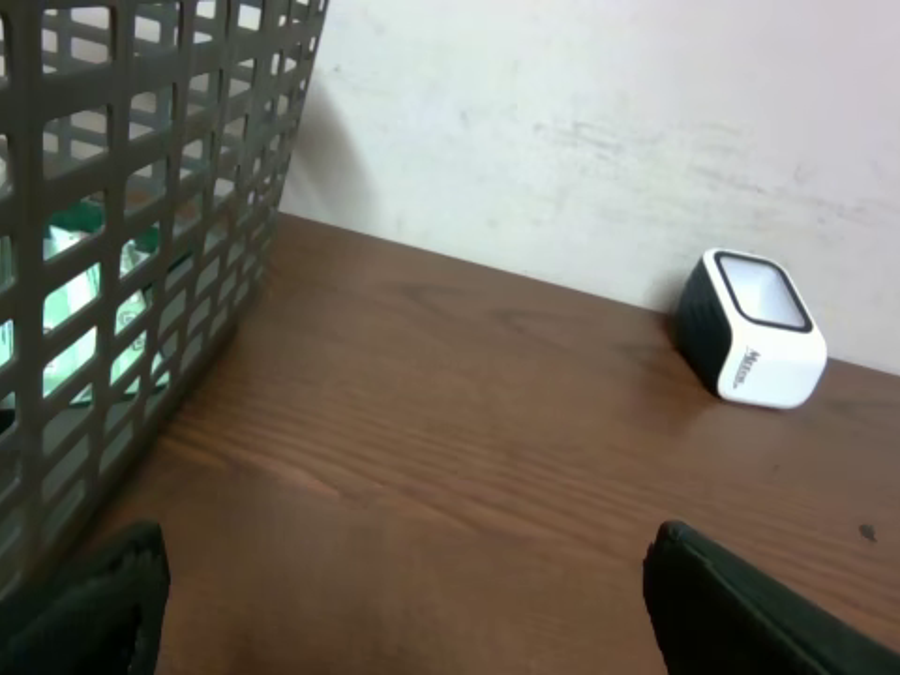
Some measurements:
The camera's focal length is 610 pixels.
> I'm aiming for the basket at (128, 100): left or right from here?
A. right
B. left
B. left
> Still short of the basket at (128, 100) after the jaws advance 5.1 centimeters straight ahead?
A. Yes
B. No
A. Yes
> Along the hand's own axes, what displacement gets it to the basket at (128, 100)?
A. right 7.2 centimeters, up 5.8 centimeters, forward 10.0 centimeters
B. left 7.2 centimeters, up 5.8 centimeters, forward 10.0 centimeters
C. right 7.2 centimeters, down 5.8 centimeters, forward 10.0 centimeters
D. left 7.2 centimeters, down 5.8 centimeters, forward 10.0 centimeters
B. left 7.2 centimeters, up 5.8 centimeters, forward 10.0 centimeters
